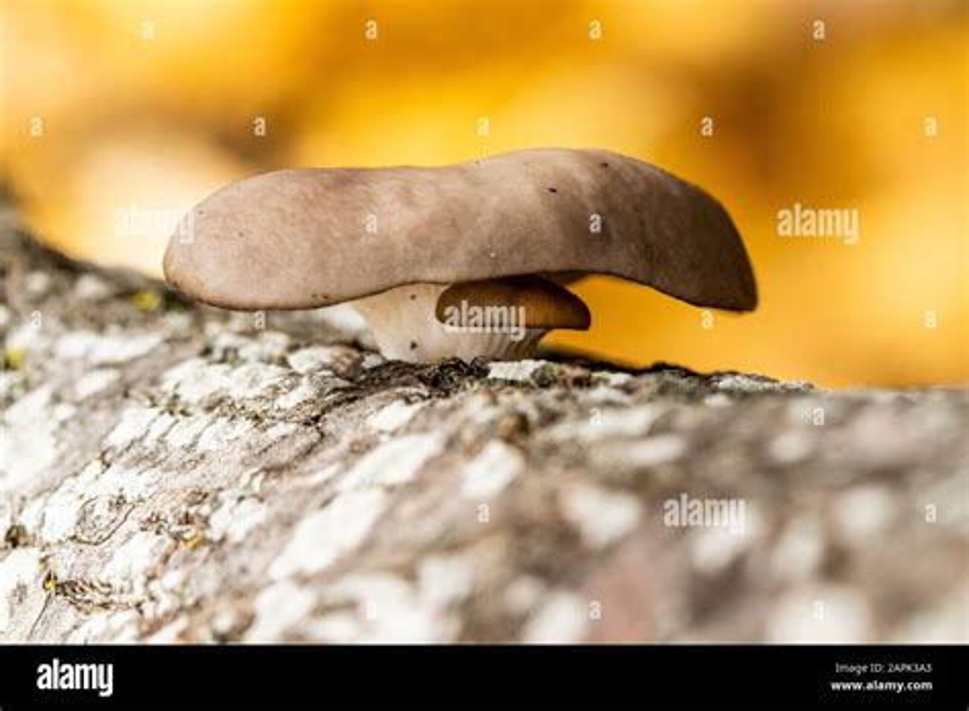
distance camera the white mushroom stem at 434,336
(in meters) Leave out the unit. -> 0.296
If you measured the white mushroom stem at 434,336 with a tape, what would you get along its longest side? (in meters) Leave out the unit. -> 0.027
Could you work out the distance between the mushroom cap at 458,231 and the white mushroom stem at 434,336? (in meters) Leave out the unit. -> 0.029
